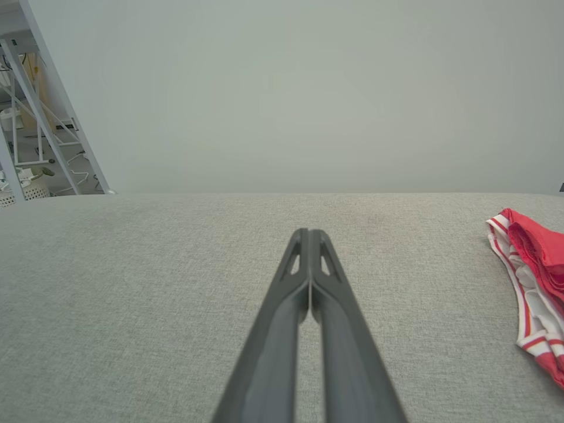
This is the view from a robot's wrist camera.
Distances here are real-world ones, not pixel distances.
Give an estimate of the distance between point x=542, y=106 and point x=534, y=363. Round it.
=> It comes to 0.52 m.
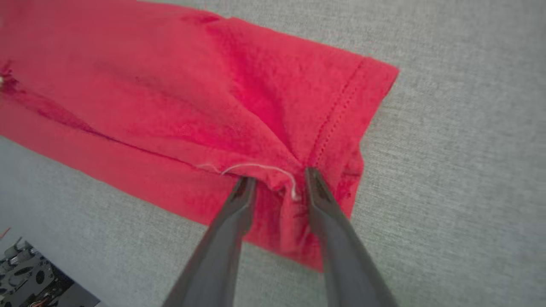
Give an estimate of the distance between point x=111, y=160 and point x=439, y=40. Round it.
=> It comes to 0.22 m.
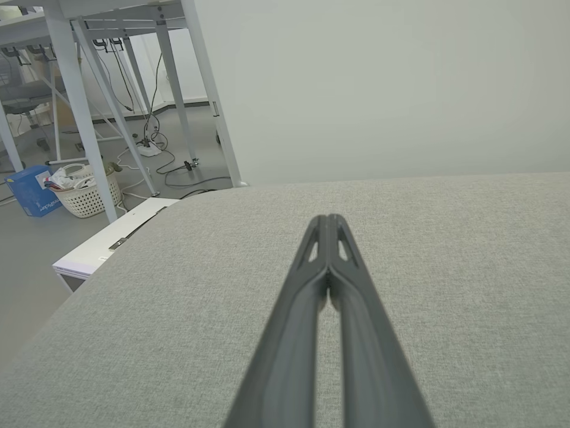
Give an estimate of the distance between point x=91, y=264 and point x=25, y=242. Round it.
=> It comes to 0.89 m.
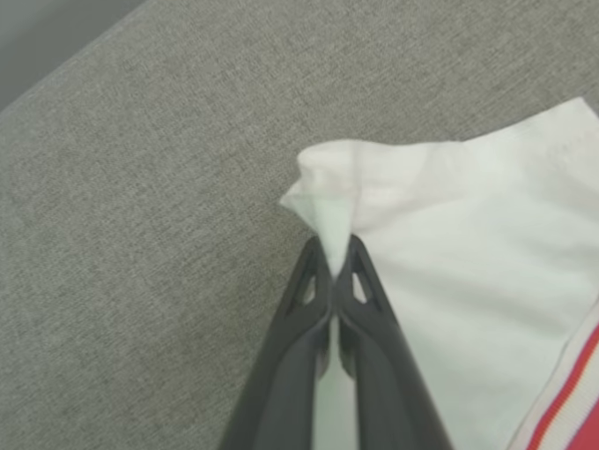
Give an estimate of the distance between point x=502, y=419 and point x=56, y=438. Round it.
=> It comes to 0.16 m.
